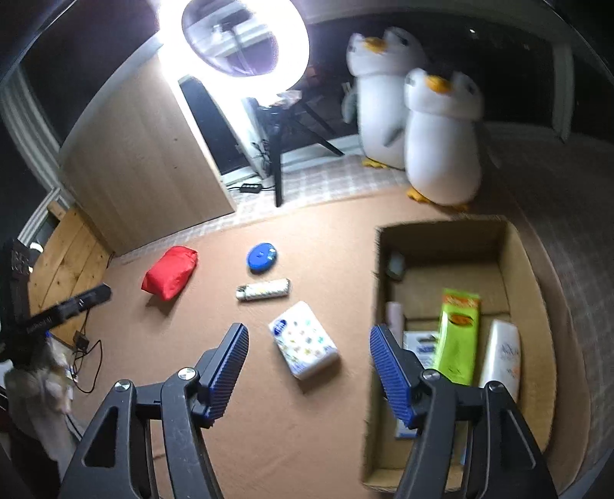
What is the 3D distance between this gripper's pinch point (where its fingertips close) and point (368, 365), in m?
0.142

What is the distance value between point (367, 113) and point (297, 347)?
388 millimetres

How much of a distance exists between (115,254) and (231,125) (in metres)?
0.652

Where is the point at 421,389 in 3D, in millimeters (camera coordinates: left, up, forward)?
(-39, -43, 68)

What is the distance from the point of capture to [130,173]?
0.436 meters

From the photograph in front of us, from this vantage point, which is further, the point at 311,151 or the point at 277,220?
the point at 311,151

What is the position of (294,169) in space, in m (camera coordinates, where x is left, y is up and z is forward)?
(0.031, 0.229, 0.525)

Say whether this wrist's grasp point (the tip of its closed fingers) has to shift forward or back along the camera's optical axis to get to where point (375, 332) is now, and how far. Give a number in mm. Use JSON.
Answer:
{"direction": "back", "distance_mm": 21}

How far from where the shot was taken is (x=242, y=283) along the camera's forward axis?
365 mm

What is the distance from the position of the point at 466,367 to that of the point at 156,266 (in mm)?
520

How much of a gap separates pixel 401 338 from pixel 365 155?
1.327ft

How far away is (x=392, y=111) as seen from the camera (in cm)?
30.3

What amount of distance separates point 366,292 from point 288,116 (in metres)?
0.352

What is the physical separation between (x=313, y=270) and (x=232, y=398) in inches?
8.16

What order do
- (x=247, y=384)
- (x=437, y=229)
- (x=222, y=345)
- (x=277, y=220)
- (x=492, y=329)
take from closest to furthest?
(x=222, y=345)
(x=492, y=329)
(x=437, y=229)
(x=247, y=384)
(x=277, y=220)

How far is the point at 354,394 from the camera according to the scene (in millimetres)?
221

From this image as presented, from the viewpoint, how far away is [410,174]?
12.29 inches

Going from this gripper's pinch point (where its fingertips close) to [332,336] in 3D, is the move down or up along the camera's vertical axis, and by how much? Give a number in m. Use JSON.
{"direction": "down", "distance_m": 0.045}

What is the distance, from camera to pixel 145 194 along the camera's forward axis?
477 mm

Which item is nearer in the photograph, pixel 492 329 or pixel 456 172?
pixel 492 329

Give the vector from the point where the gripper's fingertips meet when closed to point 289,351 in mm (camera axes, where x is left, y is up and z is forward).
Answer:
(21, -55, 115)

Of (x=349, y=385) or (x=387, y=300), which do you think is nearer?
(x=349, y=385)

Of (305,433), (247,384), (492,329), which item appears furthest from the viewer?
(247,384)

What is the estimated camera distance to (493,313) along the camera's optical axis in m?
0.203

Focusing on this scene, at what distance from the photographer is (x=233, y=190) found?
56.7cm

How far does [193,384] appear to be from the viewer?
0.069 m

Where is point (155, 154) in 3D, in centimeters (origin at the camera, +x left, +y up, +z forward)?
(34.0, 24.8, 40.4)
